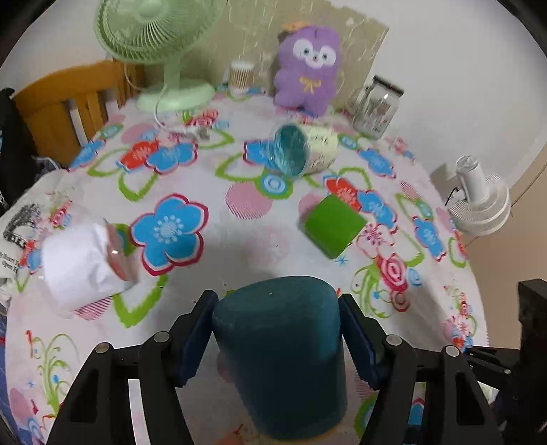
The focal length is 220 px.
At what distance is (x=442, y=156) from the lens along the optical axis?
1.983 feet

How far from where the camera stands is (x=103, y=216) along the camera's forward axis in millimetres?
195

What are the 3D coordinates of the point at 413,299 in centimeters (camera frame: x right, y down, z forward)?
(17.1, 9.1, 21.3)

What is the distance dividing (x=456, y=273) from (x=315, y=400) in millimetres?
334

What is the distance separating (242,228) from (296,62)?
1.193 ft

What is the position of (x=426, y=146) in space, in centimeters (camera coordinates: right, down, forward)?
(52.2, -27.3, 58.4)

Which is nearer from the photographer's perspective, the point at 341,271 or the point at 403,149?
the point at 341,271

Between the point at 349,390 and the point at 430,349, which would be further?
the point at 430,349

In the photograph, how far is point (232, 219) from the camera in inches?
8.96

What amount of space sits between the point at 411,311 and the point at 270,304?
0.214 metres

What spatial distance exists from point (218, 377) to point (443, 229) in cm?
41.5

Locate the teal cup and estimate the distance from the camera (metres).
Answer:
(279, 359), 0.077 metres

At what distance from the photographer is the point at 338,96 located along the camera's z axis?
19.16 inches

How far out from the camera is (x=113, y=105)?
42.8 centimetres

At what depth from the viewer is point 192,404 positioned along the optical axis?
117 mm

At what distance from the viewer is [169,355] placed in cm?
6.4

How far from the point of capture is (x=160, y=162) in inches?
10.16

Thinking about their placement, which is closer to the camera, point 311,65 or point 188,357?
point 188,357
